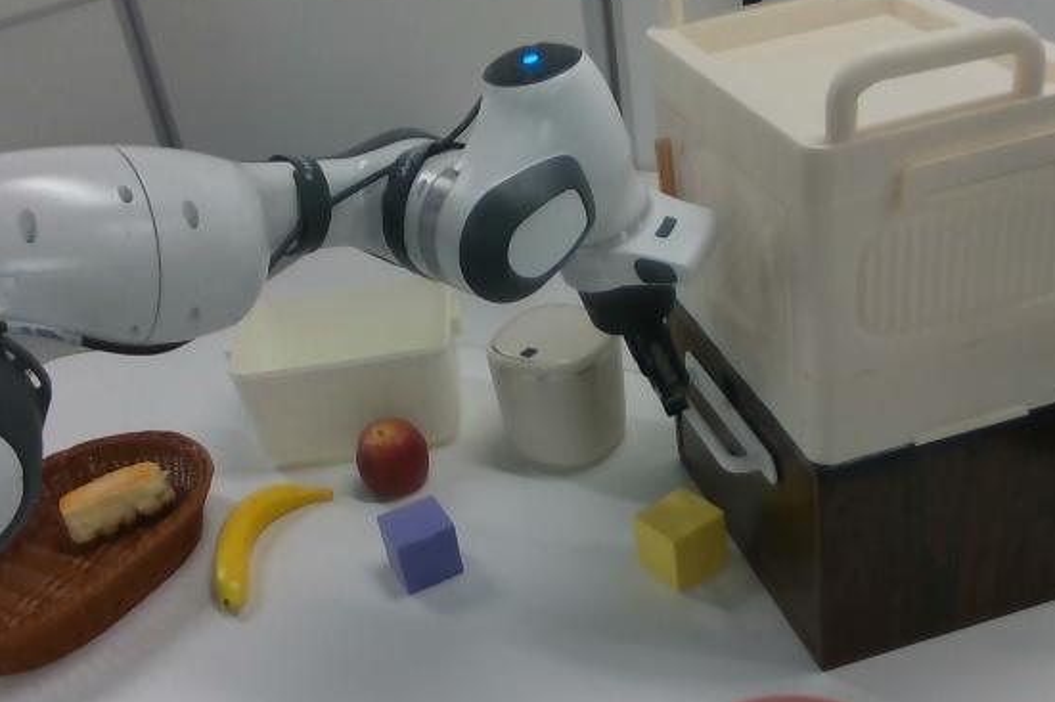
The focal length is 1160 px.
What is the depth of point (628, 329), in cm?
91.7
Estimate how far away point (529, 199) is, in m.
0.761
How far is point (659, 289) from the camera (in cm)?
90.4
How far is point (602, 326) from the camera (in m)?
0.925
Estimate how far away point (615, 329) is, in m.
0.920
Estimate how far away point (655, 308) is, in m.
0.910
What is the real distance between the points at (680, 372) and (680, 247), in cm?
12.3
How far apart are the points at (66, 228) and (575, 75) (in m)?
0.348
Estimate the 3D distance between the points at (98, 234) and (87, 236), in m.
0.006
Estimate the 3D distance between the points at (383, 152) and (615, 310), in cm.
21.2
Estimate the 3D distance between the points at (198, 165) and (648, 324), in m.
0.391
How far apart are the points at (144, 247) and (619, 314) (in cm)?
40.2
